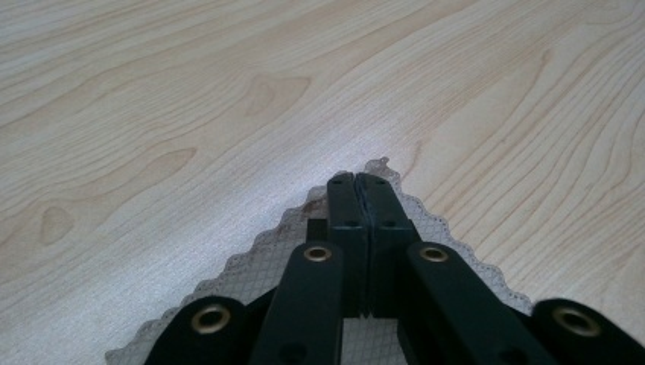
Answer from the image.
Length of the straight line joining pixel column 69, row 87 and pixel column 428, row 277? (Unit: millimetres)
177

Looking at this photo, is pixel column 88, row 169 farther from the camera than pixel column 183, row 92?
Nope

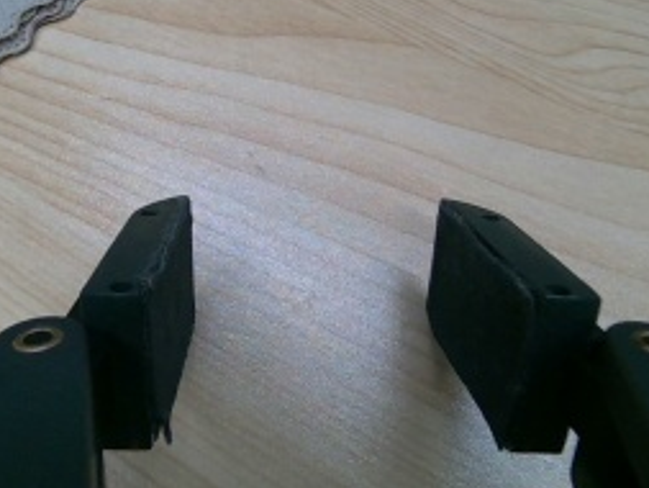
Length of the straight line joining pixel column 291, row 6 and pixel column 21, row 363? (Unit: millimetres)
122

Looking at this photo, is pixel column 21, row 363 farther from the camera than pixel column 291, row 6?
Nope

